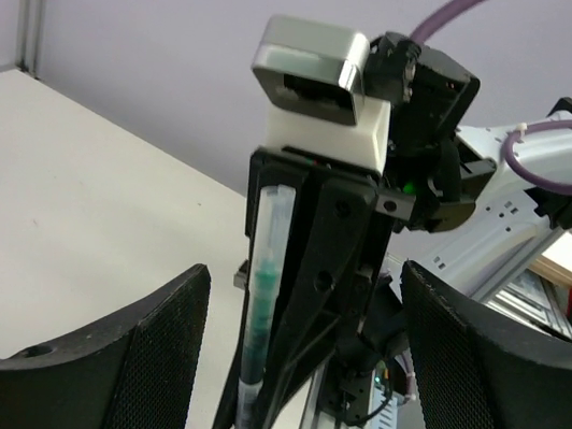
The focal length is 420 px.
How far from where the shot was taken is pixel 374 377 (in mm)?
607

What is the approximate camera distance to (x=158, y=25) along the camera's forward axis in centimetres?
75.5

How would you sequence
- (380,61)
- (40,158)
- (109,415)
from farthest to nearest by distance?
(40,158), (380,61), (109,415)

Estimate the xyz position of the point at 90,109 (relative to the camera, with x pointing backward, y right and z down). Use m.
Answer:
(-0.877, -0.397, -0.215)

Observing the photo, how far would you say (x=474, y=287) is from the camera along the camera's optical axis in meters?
0.838

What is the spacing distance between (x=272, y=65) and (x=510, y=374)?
0.428ft

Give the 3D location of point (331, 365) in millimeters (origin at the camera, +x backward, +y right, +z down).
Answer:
(-580, 64, 209)

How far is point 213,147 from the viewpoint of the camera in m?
0.848

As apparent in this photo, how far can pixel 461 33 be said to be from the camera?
2.060 ft

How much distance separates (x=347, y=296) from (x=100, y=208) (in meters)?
0.522

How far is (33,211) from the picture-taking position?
22.80 inches

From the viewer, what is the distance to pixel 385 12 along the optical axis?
64.4 cm

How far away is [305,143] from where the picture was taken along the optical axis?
0.649 feet

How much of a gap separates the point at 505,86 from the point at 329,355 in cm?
60.1

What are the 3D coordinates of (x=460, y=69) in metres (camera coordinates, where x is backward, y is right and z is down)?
(-0.235, 0.100, -0.083)

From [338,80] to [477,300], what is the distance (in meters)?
0.812

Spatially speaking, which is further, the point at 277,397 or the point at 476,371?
the point at 277,397

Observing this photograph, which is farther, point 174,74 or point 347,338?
point 174,74

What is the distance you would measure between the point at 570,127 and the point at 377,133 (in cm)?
31.5

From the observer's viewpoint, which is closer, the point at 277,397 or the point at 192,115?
the point at 277,397

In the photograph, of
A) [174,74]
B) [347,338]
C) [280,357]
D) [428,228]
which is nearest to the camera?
[280,357]

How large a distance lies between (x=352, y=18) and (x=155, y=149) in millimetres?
418

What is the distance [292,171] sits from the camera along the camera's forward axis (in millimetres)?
186
